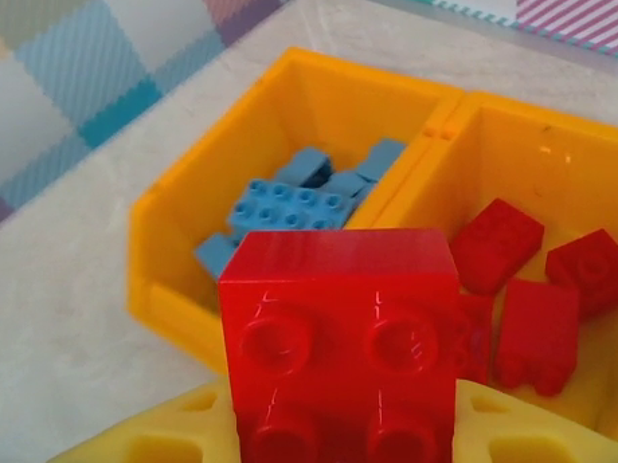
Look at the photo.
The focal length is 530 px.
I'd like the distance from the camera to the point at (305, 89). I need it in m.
0.326 m

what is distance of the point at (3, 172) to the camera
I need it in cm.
46.9 cm

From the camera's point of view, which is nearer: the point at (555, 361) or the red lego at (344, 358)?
the red lego at (344, 358)

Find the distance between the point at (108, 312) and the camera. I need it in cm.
34.2 cm

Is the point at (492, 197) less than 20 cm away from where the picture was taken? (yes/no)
no

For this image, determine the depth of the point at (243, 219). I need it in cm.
28.7 cm

